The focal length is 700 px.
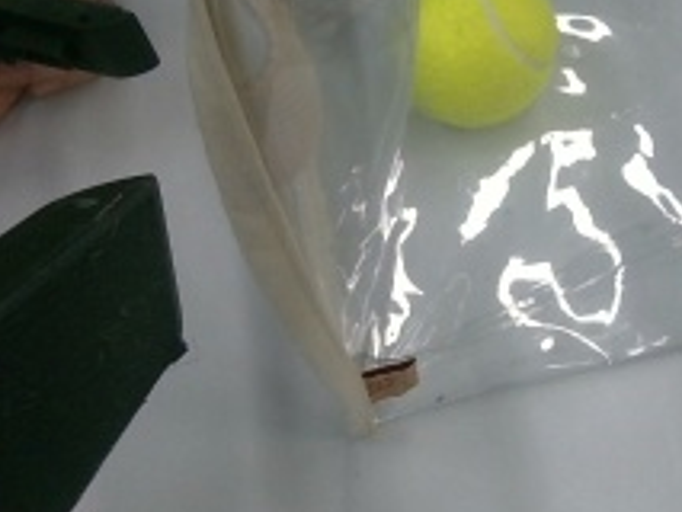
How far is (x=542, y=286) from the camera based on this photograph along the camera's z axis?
0.876 feet

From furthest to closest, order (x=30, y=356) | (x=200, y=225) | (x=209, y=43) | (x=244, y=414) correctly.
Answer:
1. (x=200, y=225)
2. (x=244, y=414)
3. (x=209, y=43)
4. (x=30, y=356)

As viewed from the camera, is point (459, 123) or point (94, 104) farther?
point (94, 104)

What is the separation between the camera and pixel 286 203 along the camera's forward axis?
0.423 feet

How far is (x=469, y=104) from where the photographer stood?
26.7 centimetres

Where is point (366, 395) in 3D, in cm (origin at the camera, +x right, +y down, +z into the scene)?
(0.9, 4.3, 22.3)

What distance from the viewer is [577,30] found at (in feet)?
0.99

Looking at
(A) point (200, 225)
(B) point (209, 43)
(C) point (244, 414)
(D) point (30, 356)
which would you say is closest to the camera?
(D) point (30, 356)

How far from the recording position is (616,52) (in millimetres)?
295

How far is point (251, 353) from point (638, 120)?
18.8 cm

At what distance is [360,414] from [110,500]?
0.10m

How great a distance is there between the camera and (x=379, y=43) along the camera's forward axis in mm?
320

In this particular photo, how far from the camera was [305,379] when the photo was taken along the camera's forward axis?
0.28m

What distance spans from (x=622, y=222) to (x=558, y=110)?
0.06m

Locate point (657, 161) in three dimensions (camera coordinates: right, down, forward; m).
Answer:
(0.133, -0.040, 0.274)

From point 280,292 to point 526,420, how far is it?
14.1cm

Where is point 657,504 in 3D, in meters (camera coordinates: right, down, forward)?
(0.111, 0.088, 0.234)

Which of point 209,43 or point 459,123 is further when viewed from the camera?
point 459,123

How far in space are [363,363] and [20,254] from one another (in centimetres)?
20.5

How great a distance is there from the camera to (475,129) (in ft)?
0.96

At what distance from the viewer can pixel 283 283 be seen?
0.15 meters

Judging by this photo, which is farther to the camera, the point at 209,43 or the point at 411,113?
the point at 411,113

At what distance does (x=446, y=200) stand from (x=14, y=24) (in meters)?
0.16
